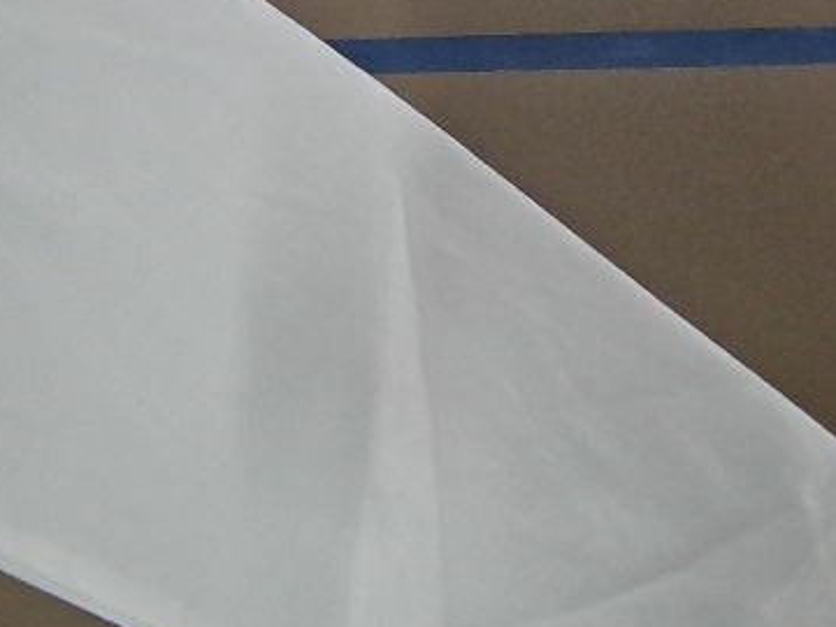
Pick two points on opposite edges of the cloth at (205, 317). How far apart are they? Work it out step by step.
Real span ≈ 15.4 cm
Opposite edges: (24, 580), (370, 80)
Span in pixels = √((370 - 24)² + (580 - 80)²) = 608 px
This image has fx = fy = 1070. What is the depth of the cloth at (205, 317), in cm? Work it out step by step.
Distance = focal length · real span / span in pixels = 1070 · 15.4 / 608 = 27.1 cm
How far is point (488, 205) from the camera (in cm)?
27.3
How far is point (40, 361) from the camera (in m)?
0.28
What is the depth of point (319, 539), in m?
0.26
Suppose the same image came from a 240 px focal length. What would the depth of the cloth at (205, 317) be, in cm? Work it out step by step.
Distance = focal length · real span / span in pixels = 240 · 15.4 / 608 = 6.1 cm
